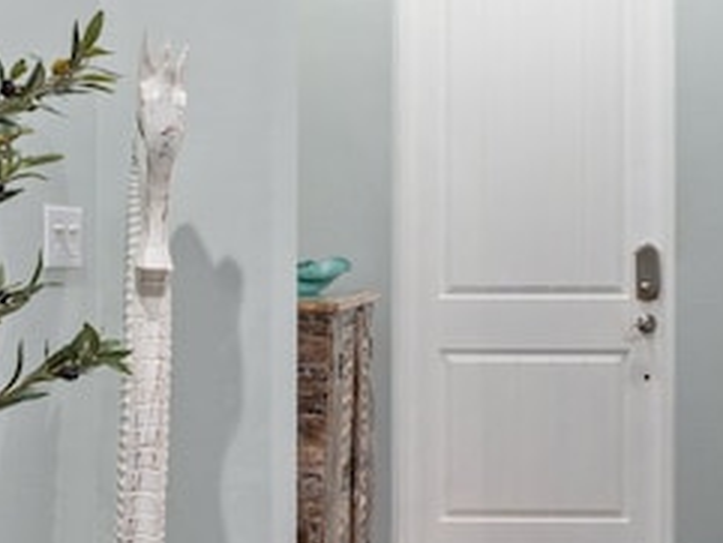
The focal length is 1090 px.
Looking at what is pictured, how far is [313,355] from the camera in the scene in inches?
108

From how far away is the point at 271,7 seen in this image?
2.27 meters

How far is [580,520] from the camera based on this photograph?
3622 millimetres

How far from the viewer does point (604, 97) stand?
355 cm

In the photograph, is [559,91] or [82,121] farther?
[559,91]

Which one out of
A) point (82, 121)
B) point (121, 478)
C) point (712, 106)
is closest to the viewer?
point (121, 478)

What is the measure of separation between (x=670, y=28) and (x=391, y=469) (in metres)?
1.72

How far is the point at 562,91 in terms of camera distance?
3583 mm

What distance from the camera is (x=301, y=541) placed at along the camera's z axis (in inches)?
105

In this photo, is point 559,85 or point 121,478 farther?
point 559,85

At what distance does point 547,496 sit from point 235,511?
163 cm

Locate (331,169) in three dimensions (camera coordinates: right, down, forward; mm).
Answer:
(-87, -335, 3625)

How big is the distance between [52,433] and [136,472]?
0.34 meters

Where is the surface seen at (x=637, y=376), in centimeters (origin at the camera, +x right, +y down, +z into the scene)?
(93, 35, 357)

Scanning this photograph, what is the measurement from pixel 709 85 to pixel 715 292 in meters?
0.67

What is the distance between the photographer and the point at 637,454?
11.8 feet

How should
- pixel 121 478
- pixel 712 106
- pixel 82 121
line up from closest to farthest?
pixel 121 478 < pixel 82 121 < pixel 712 106

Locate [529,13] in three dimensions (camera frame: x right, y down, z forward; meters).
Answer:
(0.57, -0.87, 3.60)

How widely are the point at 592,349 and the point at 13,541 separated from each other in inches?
81.7

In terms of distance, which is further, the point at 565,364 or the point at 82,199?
the point at 565,364

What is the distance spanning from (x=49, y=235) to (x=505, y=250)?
1838 millimetres

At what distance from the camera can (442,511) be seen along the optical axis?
3.71 metres

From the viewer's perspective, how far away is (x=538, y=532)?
3647 millimetres
